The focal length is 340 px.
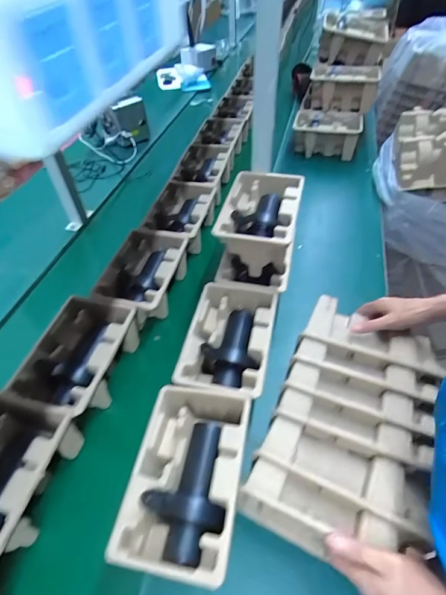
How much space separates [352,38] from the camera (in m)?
1.127

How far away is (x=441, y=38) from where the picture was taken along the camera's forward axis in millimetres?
1320

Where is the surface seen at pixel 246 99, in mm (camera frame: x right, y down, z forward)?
(94, -781, 1336)

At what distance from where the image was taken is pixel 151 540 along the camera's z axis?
0.446 meters

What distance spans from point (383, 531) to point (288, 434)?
0.143 meters

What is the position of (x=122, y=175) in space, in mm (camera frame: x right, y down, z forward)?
(-375, -454, 1263)

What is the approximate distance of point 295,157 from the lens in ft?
4.114

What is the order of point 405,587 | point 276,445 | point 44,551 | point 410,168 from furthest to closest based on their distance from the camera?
point 410,168 → point 44,551 → point 276,445 → point 405,587

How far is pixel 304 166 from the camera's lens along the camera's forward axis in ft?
4.012

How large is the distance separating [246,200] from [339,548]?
2.016 feet

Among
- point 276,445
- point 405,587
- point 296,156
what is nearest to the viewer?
point 405,587

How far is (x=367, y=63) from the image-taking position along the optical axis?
3.842 ft

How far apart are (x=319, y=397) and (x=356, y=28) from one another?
124.2cm

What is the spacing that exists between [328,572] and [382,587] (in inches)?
7.64

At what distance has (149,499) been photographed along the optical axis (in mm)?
445

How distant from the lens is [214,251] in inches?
35.69

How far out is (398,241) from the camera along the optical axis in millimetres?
1024

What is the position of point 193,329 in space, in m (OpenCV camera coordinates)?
(-0.054, 0.060, 0.624)

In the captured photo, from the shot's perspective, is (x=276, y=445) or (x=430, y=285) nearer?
(x=276, y=445)

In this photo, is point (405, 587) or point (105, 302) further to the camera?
point (105, 302)

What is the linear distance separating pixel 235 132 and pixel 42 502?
44.05 inches

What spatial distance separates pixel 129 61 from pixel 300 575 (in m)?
0.627

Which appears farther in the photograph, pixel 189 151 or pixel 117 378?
pixel 189 151
